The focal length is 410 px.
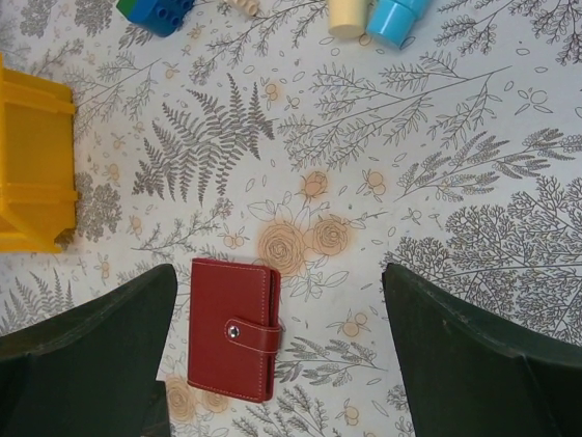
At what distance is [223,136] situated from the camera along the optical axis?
1.101ft

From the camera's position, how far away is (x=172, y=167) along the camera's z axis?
1.179ft

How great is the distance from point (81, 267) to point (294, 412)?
0.858 ft

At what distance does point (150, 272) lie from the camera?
5.16 inches

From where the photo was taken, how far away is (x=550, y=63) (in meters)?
0.236

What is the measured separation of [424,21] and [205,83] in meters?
0.178

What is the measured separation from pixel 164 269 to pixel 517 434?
10.8 cm

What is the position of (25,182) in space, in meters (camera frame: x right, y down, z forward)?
(-0.245, -0.034, 0.367)

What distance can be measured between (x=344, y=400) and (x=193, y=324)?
0.133 meters

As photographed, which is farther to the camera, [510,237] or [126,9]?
[126,9]

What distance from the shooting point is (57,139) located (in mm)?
400

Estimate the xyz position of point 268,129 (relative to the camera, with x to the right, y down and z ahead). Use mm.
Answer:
(-18, -70, 318)

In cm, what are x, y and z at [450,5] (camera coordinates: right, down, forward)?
(10.2, -13.5, 25.9)

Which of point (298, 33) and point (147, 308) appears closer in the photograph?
point (147, 308)

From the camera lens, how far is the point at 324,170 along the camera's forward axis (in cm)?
29.8

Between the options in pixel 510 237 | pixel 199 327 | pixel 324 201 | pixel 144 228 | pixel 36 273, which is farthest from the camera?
pixel 36 273

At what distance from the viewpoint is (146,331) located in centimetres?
11.6

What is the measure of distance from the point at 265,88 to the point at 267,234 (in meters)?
0.114

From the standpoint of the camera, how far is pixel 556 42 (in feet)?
0.771

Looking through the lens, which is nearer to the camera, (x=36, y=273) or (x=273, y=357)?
(x=273, y=357)

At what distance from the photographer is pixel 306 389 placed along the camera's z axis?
0.305 metres

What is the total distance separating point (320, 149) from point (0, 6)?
0.451 meters

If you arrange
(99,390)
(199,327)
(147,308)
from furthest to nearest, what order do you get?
(199,327) → (147,308) → (99,390)
